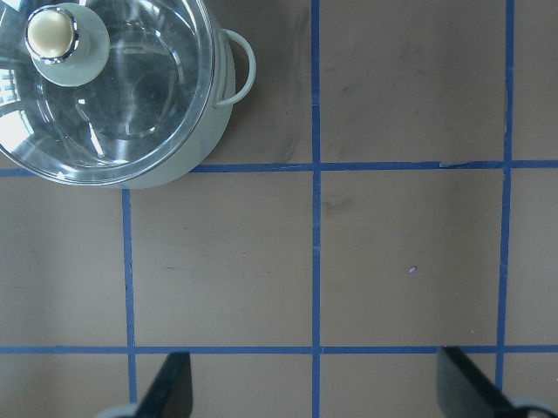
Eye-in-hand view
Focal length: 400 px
Work out how much the end effector should move sideways and vertically to point at the pot at x=85, y=104. Use mm. Roughly is fine. Just the number. Positive means left and up.
(+219, +144)
you're the gripper. is the beige knob at x=49, y=30 less than 200 mm from your fingertips? Yes or no?
no
